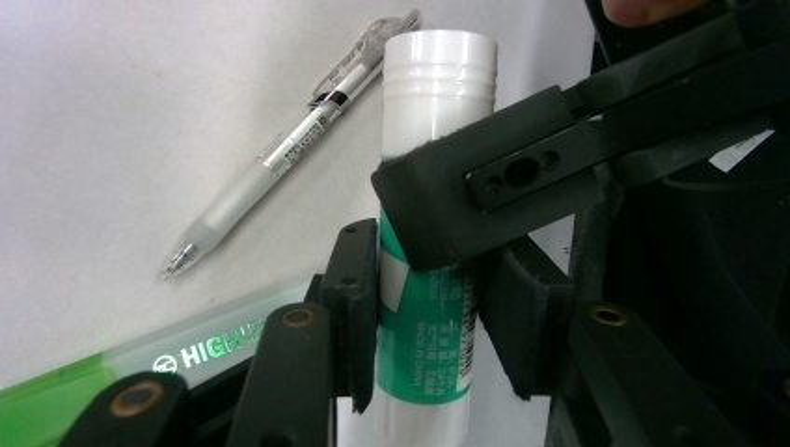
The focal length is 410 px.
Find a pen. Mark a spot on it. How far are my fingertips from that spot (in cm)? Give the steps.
Where the fingertips would meet: at (429, 250), depth ≈ 11.4 cm
Pen: at (287, 149), depth ≈ 15.6 cm
Ahead = object depth - fingertip depth = 15.6 - 11.4 = 4.2 cm
Right of the fingertips ≈ -5.1 cm
Down from the fingertips ≈ -3.6 cm
Distance = √(ahead² + right² + down²) = √(4.2² + (-5.1)² + (-3.6)²) = 7.5 cm
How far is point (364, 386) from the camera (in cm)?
7.3
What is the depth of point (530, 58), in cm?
19.4
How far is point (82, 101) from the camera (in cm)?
15.4
